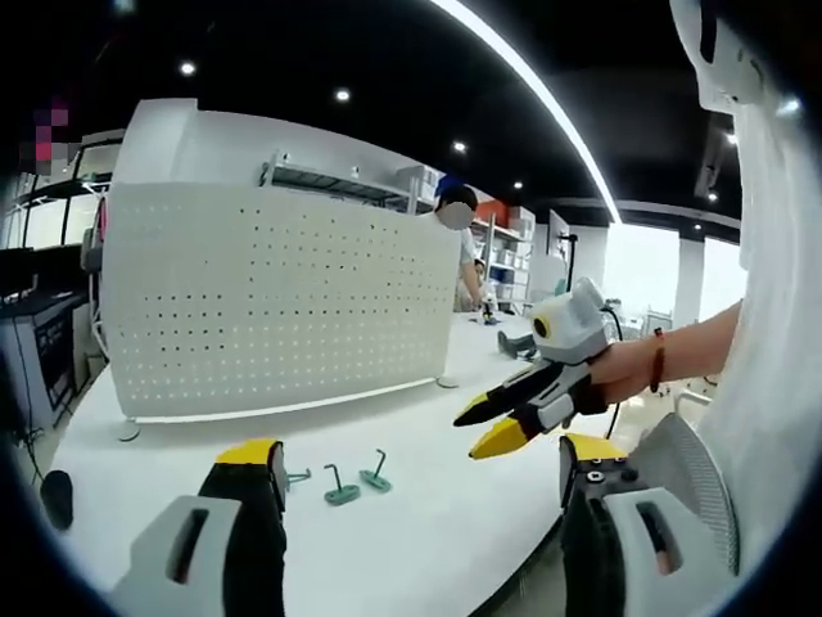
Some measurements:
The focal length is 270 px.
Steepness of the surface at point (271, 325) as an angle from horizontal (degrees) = 89
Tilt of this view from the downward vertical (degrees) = 82
